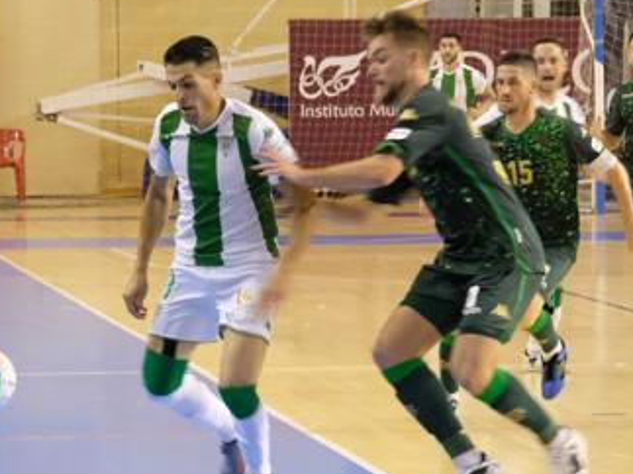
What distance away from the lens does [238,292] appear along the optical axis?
25.9ft

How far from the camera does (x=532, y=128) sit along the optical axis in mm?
10611

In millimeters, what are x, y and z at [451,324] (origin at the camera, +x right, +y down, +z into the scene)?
(515, 332, 7794)

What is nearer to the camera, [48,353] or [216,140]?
[216,140]

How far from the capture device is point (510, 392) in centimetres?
780

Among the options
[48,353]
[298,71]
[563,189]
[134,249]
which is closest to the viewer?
[563,189]

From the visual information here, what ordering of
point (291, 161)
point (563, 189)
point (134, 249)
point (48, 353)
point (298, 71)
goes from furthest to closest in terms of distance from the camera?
1. point (298, 71)
2. point (134, 249)
3. point (48, 353)
4. point (563, 189)
5. point (291, 161)

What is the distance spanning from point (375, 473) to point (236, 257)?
4.33ft

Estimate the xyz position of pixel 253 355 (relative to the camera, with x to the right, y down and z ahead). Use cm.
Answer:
(-24, 45, 771)

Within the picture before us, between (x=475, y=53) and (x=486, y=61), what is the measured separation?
0.61 ft

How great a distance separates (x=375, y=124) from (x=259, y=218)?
18.5m

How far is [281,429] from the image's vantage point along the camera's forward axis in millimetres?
9876

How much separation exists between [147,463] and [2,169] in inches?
851

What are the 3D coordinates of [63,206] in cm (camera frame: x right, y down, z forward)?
(-349, -42, 2825)

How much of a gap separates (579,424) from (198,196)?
2.90m

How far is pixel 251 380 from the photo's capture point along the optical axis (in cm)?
773

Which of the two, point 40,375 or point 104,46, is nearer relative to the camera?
point 40,375

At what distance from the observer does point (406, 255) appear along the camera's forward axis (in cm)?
2016

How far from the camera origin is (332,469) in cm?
881

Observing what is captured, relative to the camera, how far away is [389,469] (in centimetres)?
883

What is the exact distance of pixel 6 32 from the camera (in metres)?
29.9

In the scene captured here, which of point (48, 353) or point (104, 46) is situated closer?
point (48, 353)

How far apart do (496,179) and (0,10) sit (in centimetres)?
2303
